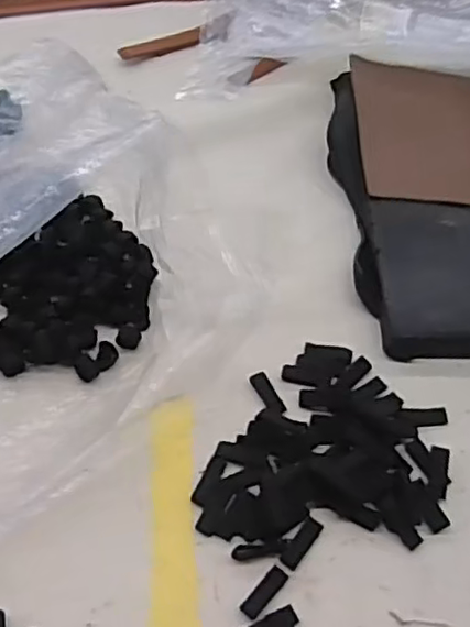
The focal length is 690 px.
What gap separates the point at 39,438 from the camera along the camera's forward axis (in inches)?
15.05

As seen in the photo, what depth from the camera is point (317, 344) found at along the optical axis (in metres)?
0.434

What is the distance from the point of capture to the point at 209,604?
1.096ft

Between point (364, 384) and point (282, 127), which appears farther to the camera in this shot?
point (282, 127)

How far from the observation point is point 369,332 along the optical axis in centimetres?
44.1

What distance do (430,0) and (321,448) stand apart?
0.477m

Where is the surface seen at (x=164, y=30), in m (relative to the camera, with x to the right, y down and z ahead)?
(-0.064, -0.245, 0.611)

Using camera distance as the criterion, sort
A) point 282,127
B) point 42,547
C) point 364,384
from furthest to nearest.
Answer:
point 282,127 → point 364,384 → point 42,547

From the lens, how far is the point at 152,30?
61.2cm

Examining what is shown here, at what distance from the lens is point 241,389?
0.409 meters

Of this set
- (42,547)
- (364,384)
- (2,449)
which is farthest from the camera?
(364,384)

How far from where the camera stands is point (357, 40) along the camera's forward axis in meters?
0.608

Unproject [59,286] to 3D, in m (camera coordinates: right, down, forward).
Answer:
(-0.114, -0.017, 0.437)

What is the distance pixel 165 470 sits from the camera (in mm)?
373

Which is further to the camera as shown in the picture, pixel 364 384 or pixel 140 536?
pixel 364 384

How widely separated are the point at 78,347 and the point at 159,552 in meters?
0.136

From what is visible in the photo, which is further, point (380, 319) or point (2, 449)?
point (380, 319)

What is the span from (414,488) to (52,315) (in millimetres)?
234

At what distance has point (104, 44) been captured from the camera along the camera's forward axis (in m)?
0.607

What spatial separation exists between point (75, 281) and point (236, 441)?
148mm

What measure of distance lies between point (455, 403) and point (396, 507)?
0.083m

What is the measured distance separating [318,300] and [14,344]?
19.5cm

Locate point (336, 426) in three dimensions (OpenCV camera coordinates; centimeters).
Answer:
(5.6, 6.5, 39.3)
